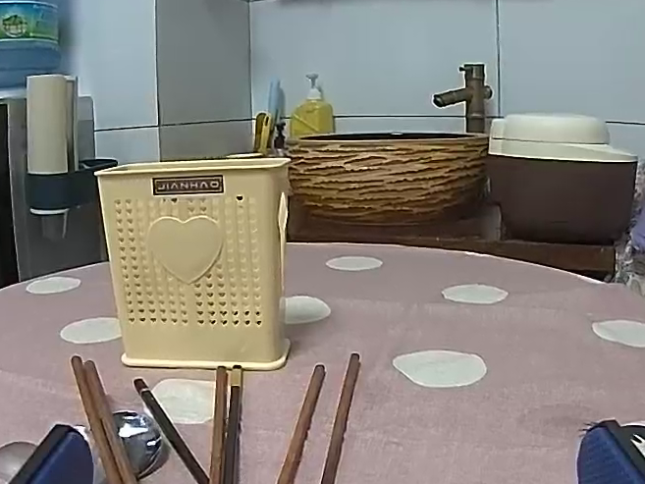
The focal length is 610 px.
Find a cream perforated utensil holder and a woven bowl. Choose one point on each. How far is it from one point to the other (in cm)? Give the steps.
Cream perforated utensil holder: at (197, 236), depth ≈ 42.8 cm
Woven bowl: at (383, 178), depth ≈ 94.4 cm
Gap across the image ≈ 20.7 cm
Depth gap = 94.4 - 42.8 = 51.6 cm
Straight-line distance = sqrt(gap across the image^2 + depth gap^2) = sqrt(20.7^2 + 51.6^2) = 55.6 cm
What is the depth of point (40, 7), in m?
0.95
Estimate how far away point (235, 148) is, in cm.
136.7
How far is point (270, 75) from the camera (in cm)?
139.9
